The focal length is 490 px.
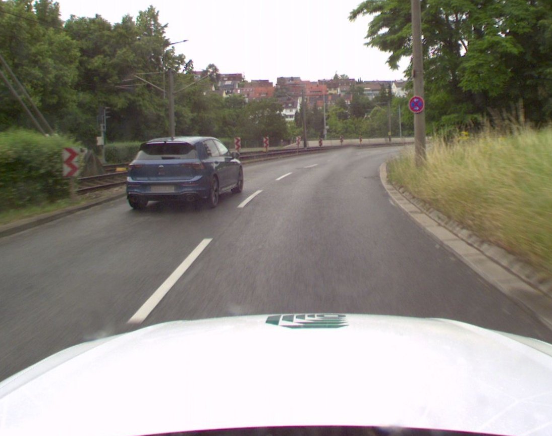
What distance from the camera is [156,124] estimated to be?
48.8m

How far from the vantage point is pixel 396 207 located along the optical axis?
9.53 metres

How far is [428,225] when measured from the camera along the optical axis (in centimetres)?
740

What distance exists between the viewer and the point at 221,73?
1031 inches

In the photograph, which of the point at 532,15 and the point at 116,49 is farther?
the point at 116,49

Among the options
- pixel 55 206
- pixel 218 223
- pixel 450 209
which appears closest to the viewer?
pixel 450 209

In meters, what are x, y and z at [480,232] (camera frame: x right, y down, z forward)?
(2.55, 0.17, 6.10)

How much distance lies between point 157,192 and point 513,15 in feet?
61.9

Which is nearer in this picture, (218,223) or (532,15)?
(218,223)

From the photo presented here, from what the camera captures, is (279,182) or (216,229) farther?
(279,182)

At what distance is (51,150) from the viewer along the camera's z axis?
10.8m

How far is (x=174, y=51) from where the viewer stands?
2076 inches

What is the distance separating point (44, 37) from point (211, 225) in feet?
116

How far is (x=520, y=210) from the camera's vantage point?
497cm

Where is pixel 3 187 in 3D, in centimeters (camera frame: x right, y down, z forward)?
(-524, -63, 978)

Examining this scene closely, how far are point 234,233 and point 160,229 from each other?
1804 mm

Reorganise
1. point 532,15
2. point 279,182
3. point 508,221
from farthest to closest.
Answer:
point 532,15
point 279,182
point 508,221

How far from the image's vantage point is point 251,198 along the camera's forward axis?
1118cm

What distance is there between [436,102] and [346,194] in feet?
49.0

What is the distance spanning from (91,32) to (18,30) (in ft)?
48.8

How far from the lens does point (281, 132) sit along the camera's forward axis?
226 ft

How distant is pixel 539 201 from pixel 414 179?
5534mm

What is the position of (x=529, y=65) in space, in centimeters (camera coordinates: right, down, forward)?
(1171, -688, 2124)
